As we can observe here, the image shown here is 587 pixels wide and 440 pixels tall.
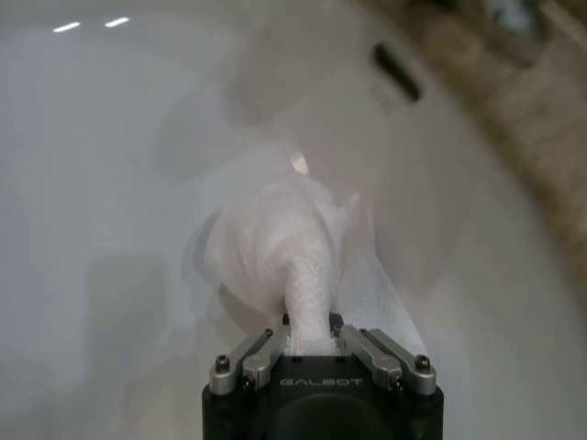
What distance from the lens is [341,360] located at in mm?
146

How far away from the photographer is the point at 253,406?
4.60 inches

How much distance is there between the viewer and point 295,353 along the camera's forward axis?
0.156m

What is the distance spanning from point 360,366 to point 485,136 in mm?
163

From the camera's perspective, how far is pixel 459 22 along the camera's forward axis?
0.199 m

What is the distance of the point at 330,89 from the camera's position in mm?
270

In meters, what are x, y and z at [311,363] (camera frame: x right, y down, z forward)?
(0.007, 0.049, 0.142)

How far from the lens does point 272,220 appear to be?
197mm

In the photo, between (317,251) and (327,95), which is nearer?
(317,251)

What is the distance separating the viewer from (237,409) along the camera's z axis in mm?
115

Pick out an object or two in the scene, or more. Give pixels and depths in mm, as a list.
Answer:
- towel (275, 248): 192 mm

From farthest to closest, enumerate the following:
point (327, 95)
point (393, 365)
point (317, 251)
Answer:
1. point (327, 95)
2. point (317, 251)
3. point (393, 365)

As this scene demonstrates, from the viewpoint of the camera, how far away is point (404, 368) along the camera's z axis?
128 mm

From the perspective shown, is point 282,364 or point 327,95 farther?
point 327,95

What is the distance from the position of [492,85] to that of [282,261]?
0.554 ft

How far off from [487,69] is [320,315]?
17.0 centimetres

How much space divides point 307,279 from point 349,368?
5.0cm

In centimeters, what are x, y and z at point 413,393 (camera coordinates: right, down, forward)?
(4.8, 5.1, 12.0)
